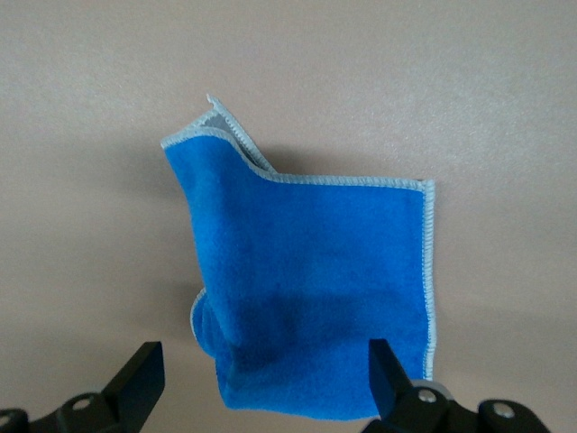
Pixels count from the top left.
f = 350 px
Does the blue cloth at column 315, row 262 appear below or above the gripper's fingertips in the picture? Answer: Above.
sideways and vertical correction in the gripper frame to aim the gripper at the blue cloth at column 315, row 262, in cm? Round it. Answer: 3 centimetres right, 3 centimetres up.
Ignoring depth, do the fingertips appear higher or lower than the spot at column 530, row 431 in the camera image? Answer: Higher.
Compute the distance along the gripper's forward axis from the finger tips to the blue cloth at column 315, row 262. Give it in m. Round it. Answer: Roughly 0.05 metres.
